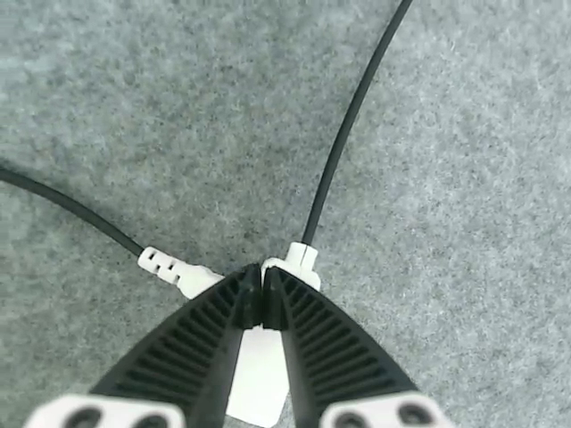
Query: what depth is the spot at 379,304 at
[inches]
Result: approximately 6.1 inches
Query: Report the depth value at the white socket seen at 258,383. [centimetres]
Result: approximately 13.4 centimetres
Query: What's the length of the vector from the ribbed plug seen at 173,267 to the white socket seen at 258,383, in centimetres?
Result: approximately 4.8 centimetres
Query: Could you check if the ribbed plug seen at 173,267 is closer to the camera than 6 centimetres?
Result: no
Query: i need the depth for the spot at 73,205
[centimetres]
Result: approximately 13.0 centimetres
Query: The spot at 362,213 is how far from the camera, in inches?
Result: approximately 6.0 inches
